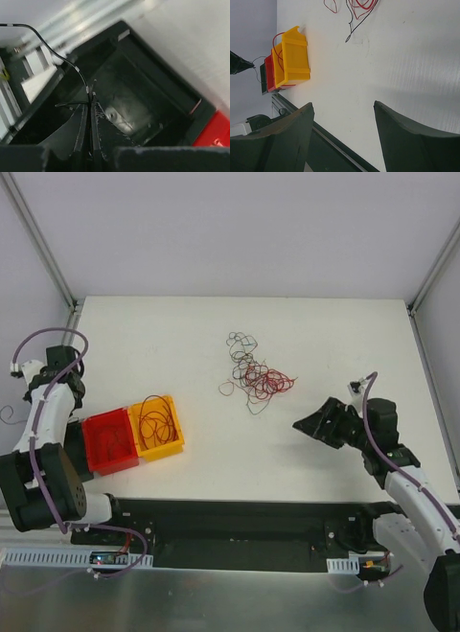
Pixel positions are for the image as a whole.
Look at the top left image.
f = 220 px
Which is nearer in depth, the spot at pixel x=28, y=160 or the spot at pixel x=152, y=42?
(A) the spot at pixel x=152, y=42 (B) the spot at pixel x=28, y=160
B
Which is nearer in depth, the spot at pixel x=161, y=48 or the spot at pixel x=45, y=160?
(A) the spot at pixel x=45, y=160 (B) the spot at pixel x=161, y=48
A
Which is nearer in depth, the spot at pixel x=227, y=71 or the spot at pixel x=60, y=83?
(A) the spot at pixel x=227, y=71 (B) the spot at pixel x=60, y=83
B
Distance of the black bin at x=147, y=91 from camera < 10 centimeters?
(A) Yes (B) No
B
Please determine how far apart the black bin at x=147, y=91 and the spot at pixel x=161, y=36 are.
(A) 2.7 centimeters (B) 0.6 centimeters (C) 6.0 centimeters (D) 1.3 centimeters
C
What's the depth to the spot at pixel x=161, y=36?
(A) 23.4 centimeters (B) 46.2 centimeters
A
Report the point-to-point distance between the spot at pixel x=28, y=160 and the spot at pixel x=227, y=71.
(A) 22.5 centimeters (B) 37.0 centimeters
A
